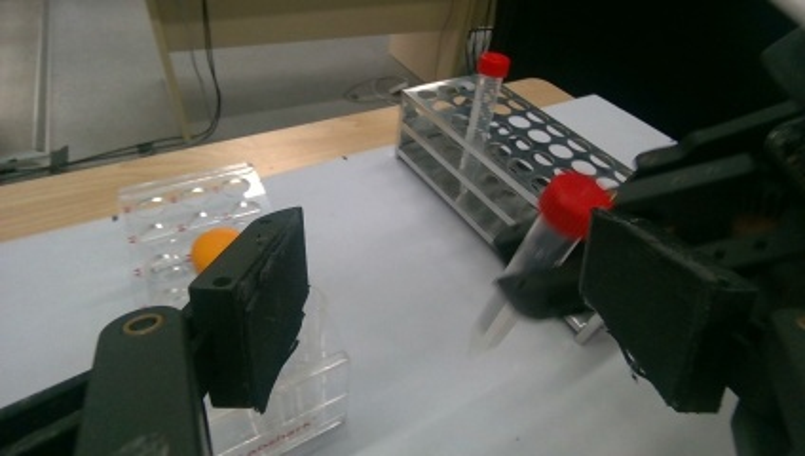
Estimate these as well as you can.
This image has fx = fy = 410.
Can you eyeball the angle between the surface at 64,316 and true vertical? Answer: 90 degrees
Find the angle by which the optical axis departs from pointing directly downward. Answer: 46 degrees
